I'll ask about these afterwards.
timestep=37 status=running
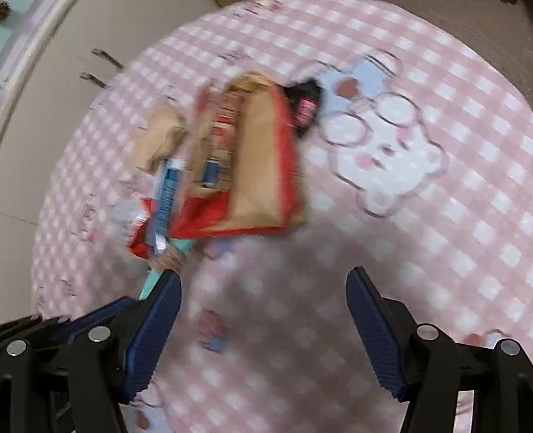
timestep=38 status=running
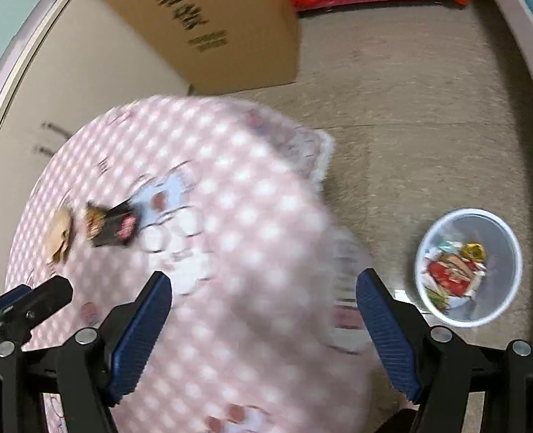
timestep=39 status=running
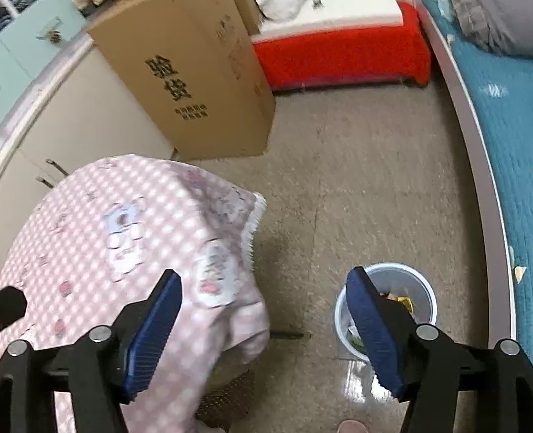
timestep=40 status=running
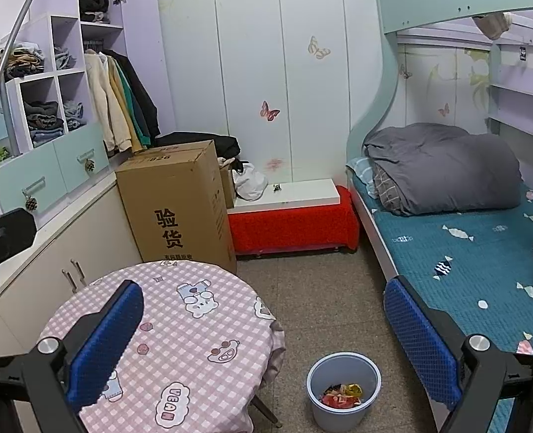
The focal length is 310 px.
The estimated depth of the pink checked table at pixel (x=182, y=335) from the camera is 0.59 m.
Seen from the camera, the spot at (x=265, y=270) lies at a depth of 1.90 m.
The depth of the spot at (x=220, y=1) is 1.54 m.
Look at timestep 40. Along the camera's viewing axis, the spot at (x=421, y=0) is 0.96 m out.
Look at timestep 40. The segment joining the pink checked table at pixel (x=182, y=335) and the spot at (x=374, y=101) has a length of 1.77 m.
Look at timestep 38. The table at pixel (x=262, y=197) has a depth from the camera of 0.23 m.
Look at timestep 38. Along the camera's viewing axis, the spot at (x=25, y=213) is 0.40 m out.
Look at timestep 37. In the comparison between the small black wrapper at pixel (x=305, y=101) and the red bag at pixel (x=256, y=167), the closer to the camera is the red bag.
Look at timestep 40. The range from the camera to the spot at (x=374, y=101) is 1.78 m.
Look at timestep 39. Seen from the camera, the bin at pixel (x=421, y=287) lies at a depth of 0.67 m.
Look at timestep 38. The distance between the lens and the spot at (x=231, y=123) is 0.27 m.
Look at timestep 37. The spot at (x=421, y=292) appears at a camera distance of 0.16 m.
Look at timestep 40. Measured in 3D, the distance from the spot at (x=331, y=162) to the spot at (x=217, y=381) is 1.74 m.
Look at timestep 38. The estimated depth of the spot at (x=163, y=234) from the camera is 0.27 m.
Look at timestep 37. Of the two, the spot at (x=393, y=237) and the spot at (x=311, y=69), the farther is the spot at (x=311, y=69).
